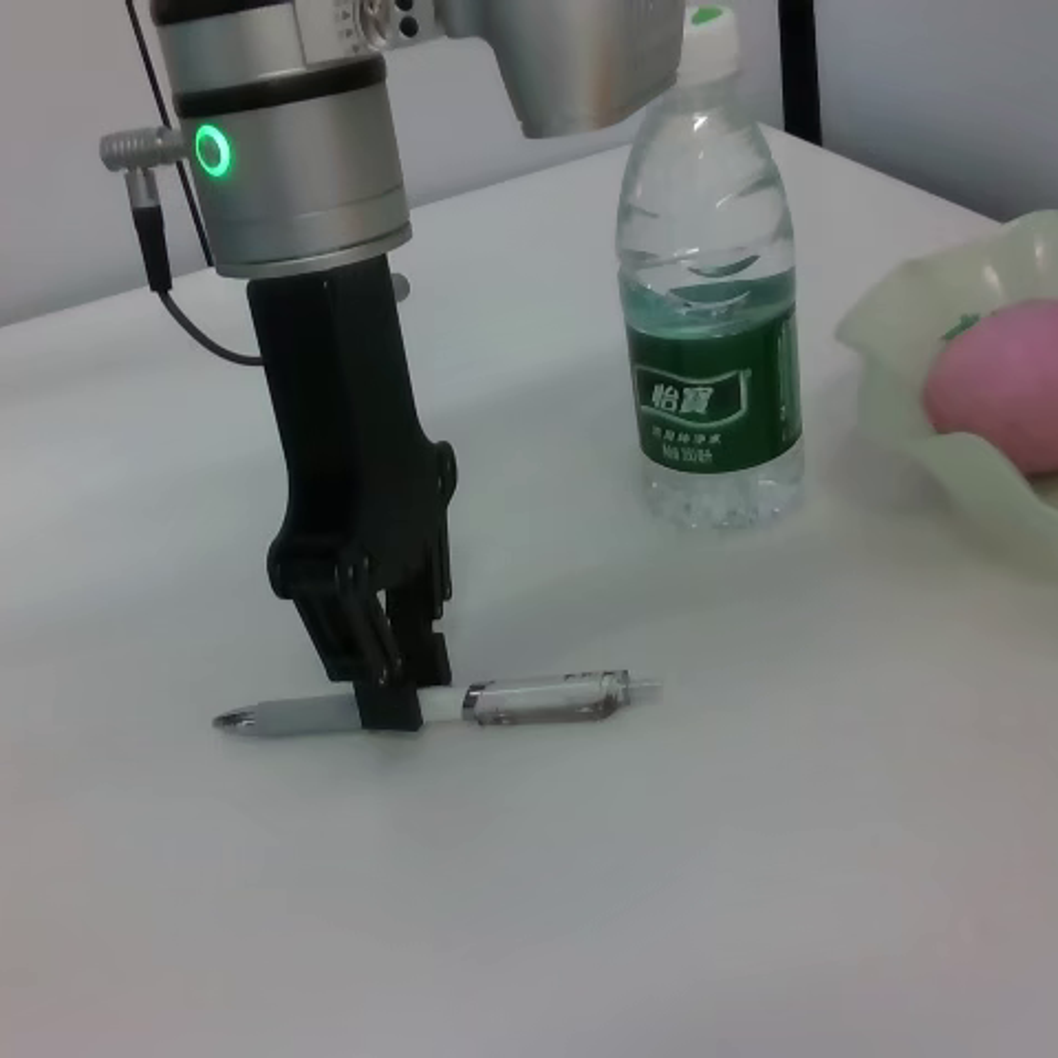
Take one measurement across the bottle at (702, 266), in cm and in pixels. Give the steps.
Actual span ≈ 5.8 cm
Edge pixels: (619, 270), (795, 263)
Span in the image = √((795 − 619)² + (270 − 263)²) = 176 px
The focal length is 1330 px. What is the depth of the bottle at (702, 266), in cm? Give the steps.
Distance from the camera = focal length × actual span / span in the image = 1330 × 5.8 / 176 = 43.8 cm
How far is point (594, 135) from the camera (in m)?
0.88
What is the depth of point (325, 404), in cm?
36.6
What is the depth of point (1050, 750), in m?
0.38
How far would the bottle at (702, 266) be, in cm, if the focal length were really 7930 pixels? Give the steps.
Distance from the camera = focal length × actual span / span in the image = 7930 × 5.8 / 176 = 261.3 cm
